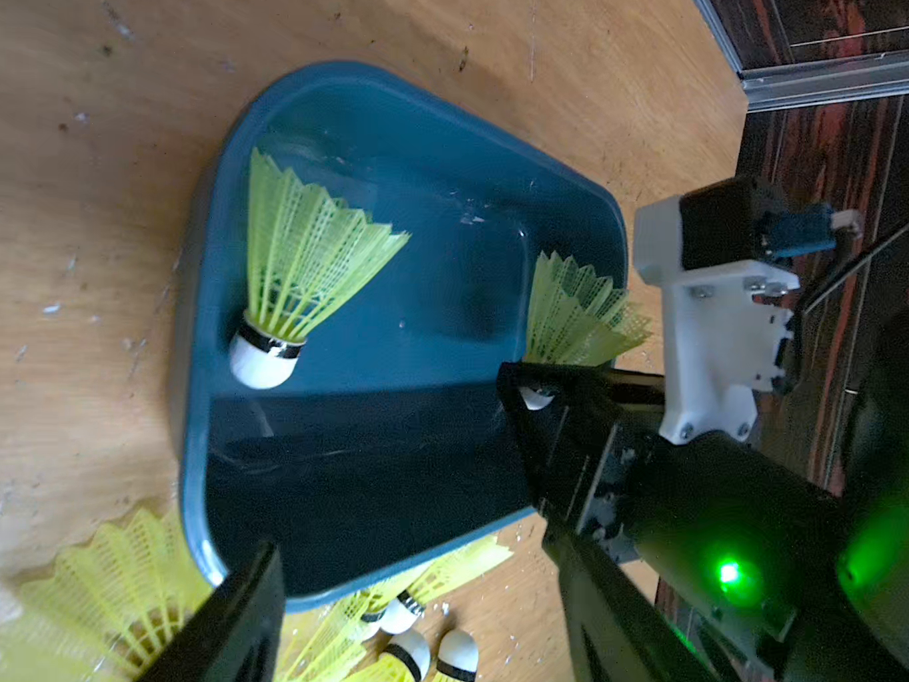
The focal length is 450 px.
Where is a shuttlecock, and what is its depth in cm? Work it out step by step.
Location: (317, 245)
Opposite edges: (232, 372), (330, 195)
Size in the image = √((330 − 232)² + (372 − 195)²) = 202 px
True size ≈ 7.6 cm
Distance = focal length × true size ÷ size in the image = 450 × 7.6 ÷ 202 = 16.9 cm
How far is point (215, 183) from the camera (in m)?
0.118
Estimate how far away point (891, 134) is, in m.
0.545
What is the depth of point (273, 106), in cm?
12.8
